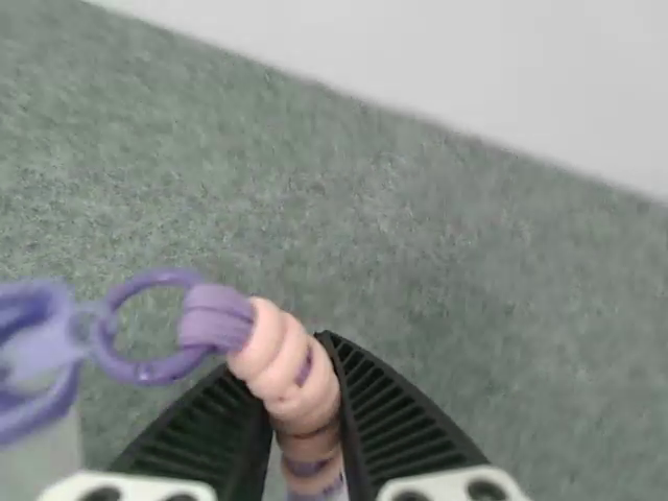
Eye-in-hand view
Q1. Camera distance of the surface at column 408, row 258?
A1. 13.8 in

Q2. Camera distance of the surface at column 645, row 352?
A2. 14.8 in

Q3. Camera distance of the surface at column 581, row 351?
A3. 14.2 in

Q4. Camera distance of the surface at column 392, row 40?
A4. 13.5 in

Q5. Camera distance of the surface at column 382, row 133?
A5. 15.3 in

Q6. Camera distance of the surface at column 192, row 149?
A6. 13.3 in

